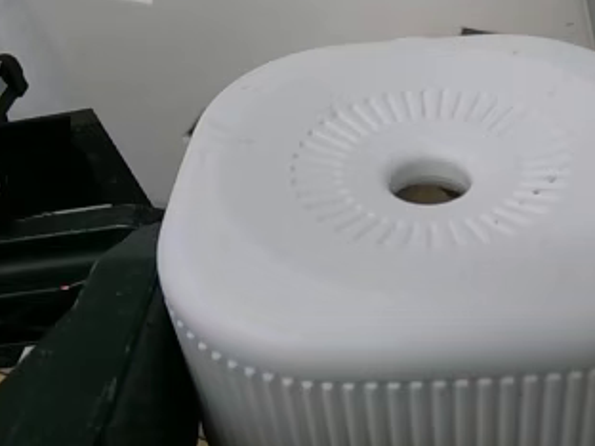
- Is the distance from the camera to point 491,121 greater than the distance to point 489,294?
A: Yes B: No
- A
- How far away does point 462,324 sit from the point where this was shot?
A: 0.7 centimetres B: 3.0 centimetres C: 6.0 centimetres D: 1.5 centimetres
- C
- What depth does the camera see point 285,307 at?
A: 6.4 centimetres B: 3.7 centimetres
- A
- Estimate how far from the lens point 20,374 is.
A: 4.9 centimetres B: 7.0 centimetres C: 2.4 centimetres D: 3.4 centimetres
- B
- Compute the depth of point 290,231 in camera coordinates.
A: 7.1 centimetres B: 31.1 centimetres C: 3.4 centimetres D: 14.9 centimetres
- A
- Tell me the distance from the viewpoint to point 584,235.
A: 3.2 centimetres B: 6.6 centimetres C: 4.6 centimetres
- B
